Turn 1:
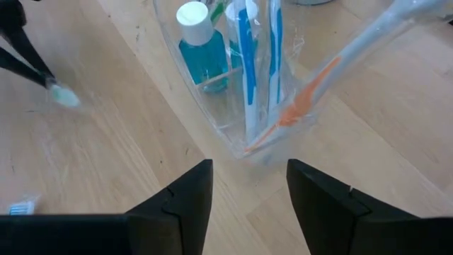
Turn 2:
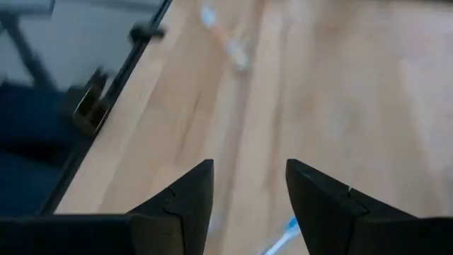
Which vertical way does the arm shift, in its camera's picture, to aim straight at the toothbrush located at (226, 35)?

up

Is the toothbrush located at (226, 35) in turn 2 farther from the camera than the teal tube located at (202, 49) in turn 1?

yes

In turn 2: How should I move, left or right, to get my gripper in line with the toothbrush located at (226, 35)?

left

